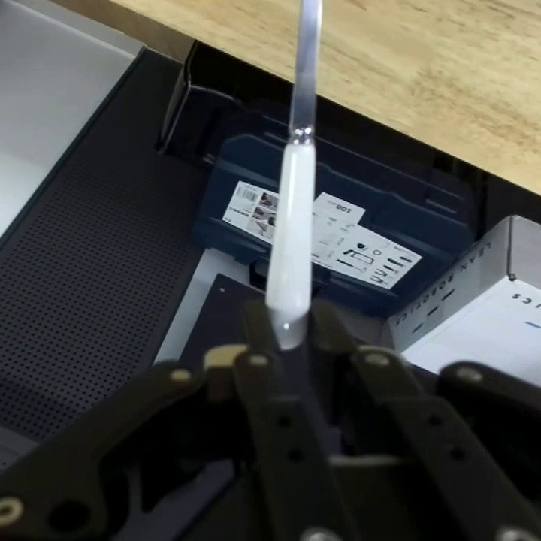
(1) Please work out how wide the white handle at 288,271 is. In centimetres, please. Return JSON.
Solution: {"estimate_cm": 1.1}
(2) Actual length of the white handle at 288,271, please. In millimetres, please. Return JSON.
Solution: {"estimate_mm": 59}
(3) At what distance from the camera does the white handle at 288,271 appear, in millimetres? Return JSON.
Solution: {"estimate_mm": 158}
